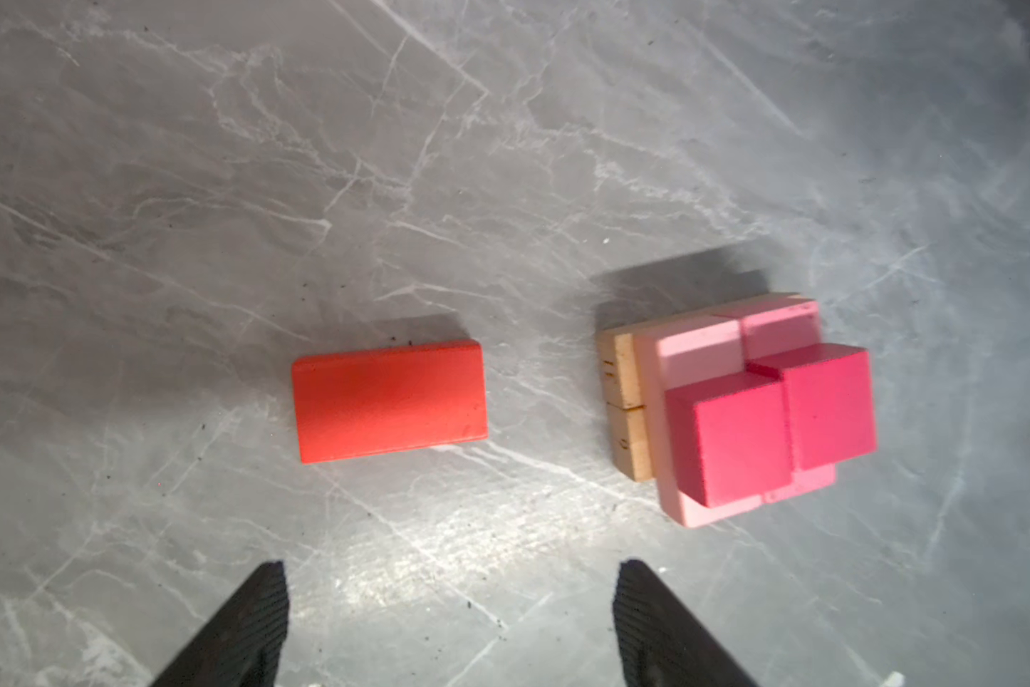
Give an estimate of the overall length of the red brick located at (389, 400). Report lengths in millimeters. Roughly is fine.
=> 60mm.
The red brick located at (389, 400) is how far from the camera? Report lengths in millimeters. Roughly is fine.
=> 152mm.
